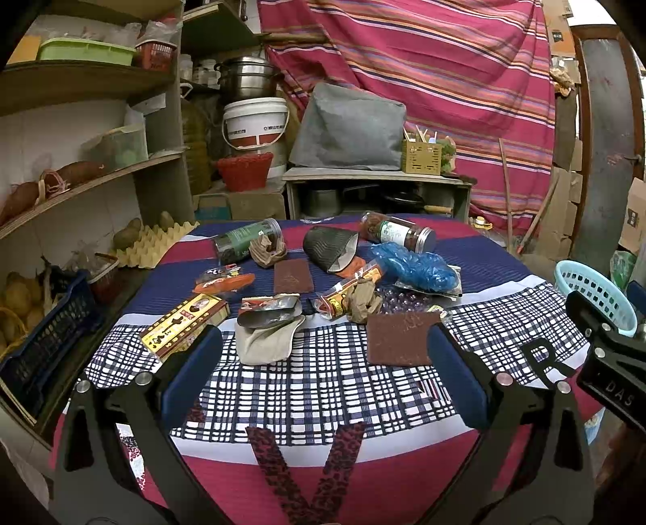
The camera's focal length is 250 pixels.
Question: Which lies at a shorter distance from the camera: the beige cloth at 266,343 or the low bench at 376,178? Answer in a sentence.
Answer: Between the beige cloth at 266,343 and the low bench at 376,178, the one that comes first in depth is the beige cloth.

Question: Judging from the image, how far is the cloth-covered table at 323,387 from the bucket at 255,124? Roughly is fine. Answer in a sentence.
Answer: The straight-line distance between the cloth-covered table at 323,387 and the bucket at 255,124 is 103 cm.

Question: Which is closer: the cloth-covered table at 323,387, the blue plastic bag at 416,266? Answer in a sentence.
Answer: Looking at the cloth-covered table at 323,387 and the blue plastic bag at 416,266, the camera sits closer to the cloth-covered table.

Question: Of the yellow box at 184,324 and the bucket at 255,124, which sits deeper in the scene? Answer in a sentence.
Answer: Between the yellow box at 184,324 and the bucket at 255,124, the object deeper in the scene is the bucket.

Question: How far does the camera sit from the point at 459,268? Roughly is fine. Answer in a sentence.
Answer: The z-distance from the camera to the point at 459,268 is 37 cm.

